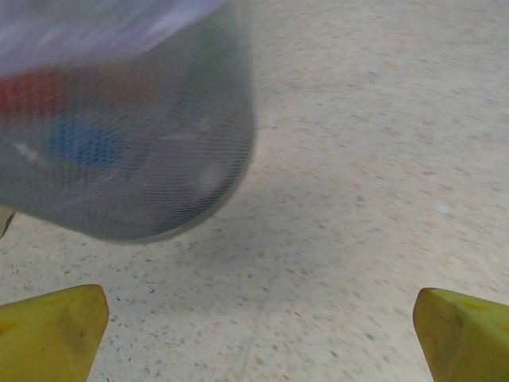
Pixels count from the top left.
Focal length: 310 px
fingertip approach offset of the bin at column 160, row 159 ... 9.8 cm.
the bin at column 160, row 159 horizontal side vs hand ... Left.
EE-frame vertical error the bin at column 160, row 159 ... 0.8 cm up.
